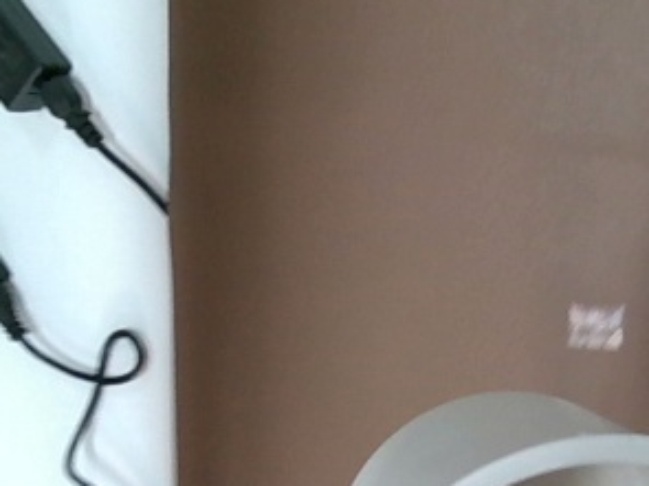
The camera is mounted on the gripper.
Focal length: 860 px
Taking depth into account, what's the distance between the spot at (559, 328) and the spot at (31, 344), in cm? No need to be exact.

39 cm

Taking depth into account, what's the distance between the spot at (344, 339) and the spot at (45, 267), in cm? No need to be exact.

24 cm

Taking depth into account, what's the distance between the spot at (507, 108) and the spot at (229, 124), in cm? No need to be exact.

17 cm

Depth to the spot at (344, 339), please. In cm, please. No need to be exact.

53 cm

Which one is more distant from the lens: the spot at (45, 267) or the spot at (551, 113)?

The spot at (45, 267)

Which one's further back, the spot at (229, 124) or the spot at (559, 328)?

The spot at (229, 124)

